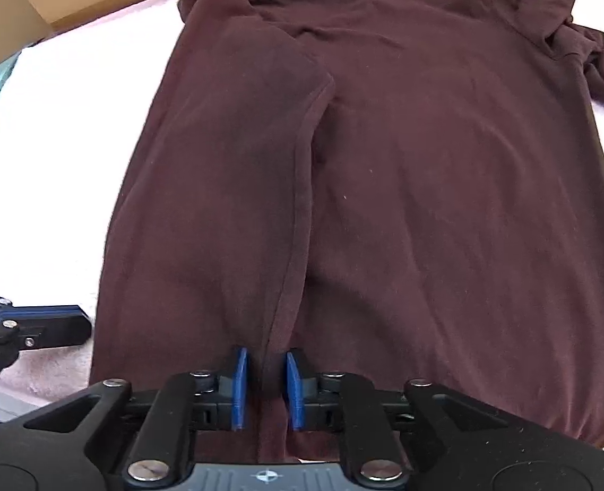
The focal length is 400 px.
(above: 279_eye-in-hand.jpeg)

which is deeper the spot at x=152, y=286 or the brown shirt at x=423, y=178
The brown shirt at x=423, y=178.
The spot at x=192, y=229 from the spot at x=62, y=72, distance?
~331 mm.
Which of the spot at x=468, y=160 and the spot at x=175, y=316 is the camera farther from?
The spot at x=468, y=160.
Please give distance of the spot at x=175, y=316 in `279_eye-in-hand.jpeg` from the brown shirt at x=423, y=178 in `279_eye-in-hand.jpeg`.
~136 mm.
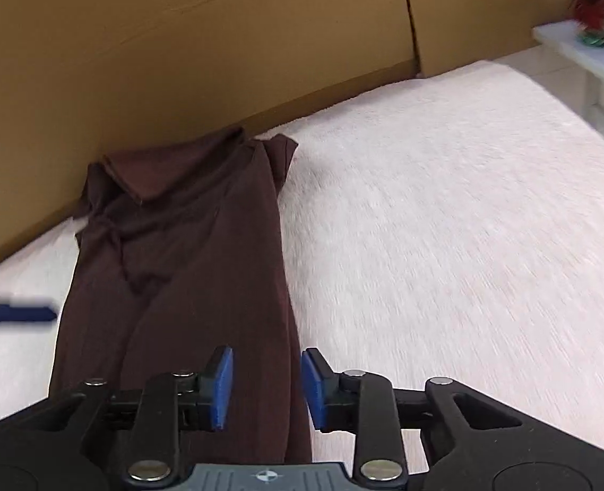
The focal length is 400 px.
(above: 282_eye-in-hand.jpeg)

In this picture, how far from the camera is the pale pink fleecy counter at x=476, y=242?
~245 mm.
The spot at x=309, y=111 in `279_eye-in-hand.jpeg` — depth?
~200 mm.
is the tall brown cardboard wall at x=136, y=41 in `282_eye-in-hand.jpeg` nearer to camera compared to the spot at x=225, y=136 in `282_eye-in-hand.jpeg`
Yes.
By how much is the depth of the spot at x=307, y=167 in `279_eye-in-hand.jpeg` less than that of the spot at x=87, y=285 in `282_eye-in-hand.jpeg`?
128 mm.
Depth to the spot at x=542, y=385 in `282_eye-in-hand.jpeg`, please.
~171 mm.
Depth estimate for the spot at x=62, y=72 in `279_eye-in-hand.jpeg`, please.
~347 mm.
